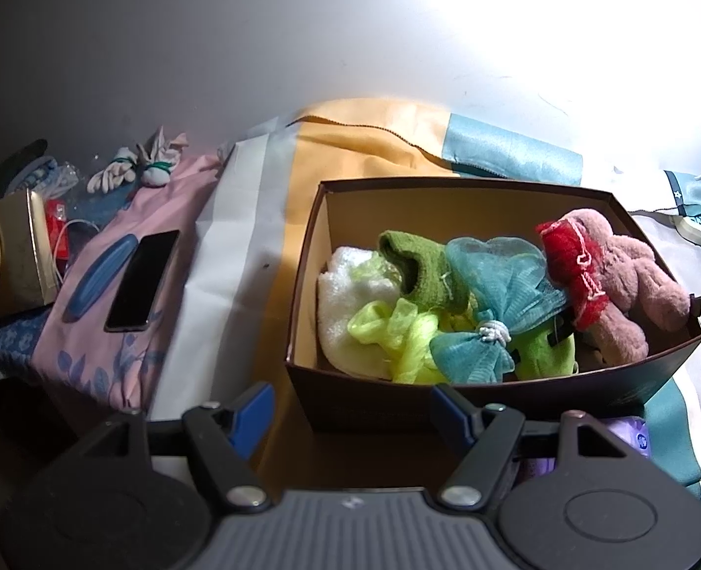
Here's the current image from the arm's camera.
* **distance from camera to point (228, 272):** 0.377 m
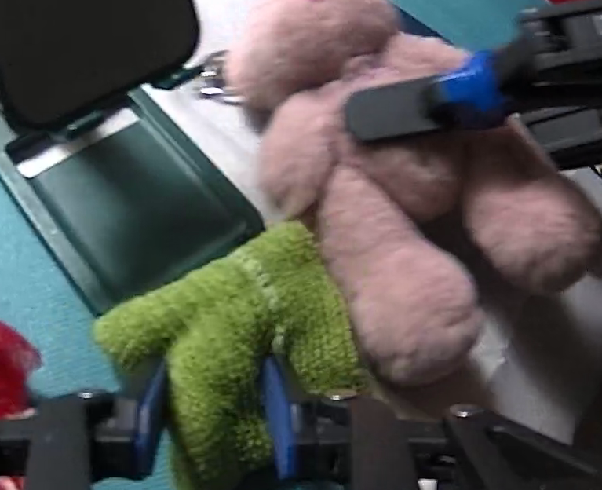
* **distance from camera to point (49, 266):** 0.185 m
